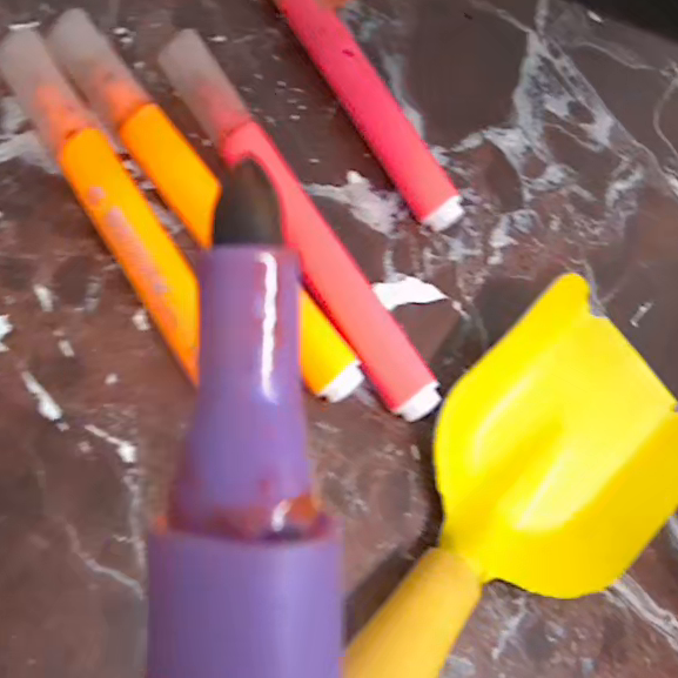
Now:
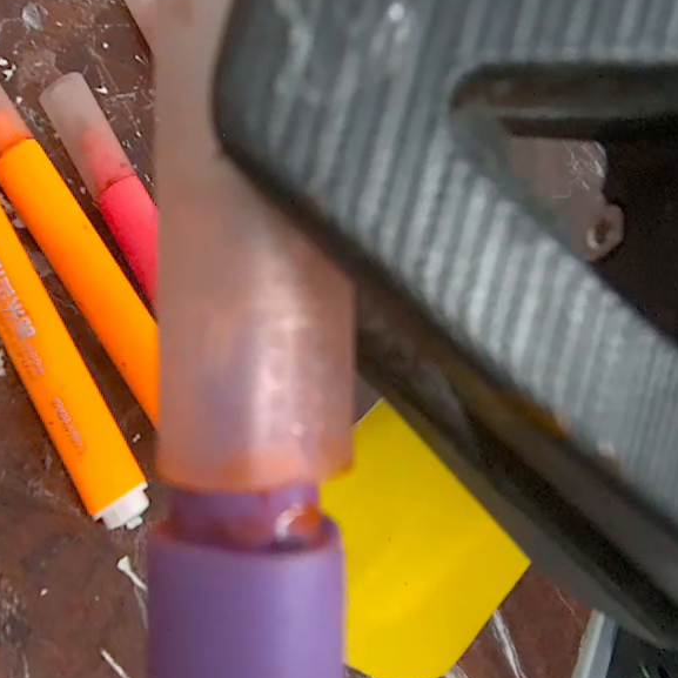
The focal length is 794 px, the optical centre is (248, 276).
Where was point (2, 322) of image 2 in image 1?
[138, 280]
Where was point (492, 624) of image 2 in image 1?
[669, 531]
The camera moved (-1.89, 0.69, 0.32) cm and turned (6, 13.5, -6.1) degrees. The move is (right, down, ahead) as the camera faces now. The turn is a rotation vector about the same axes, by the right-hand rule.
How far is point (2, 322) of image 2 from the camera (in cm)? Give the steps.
Match in image 1: (138, 280)
Lens distortion: small
Without the rotation = (138, 280) rotated by (-6, -13.5, 6.1) degrees = (-68, 344)
Shift in x = -68 - 2 = -70 px
Pixels from centre = -68 - 248 = -316 px
Depth = (focal length · move right - pixels from centre · move ahead) / shift = (794 · (-1.89) - (-316) · 0.32) / (-70) = (-1500.66 - (-101.12)) / (-70) = -1399.54 / (-70) = 20.0 cm
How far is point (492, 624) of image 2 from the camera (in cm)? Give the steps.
Match in image 1: (669, 531)
Lens distortion: small, but non-square pixels can throw off triangulation
Depth by eye ≈ 27.3 cm
